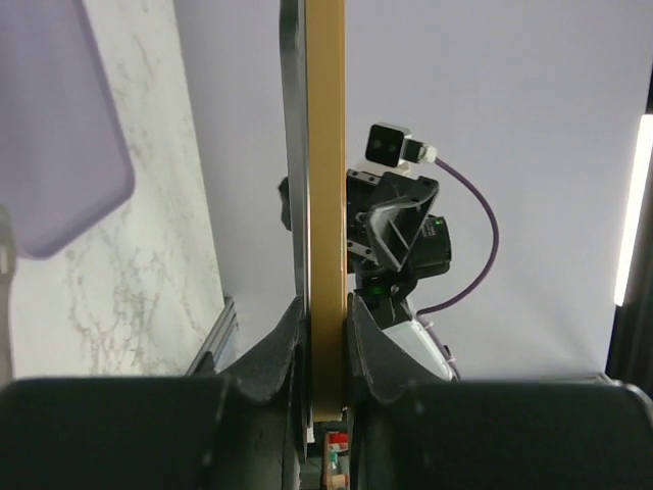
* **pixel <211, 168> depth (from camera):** 0.863 m
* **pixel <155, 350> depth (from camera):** 0.578 m
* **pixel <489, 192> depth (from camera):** 0.883 m
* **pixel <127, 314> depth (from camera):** 0.510 m
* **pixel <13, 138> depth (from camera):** 0.346 m
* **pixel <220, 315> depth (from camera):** 0.889 m
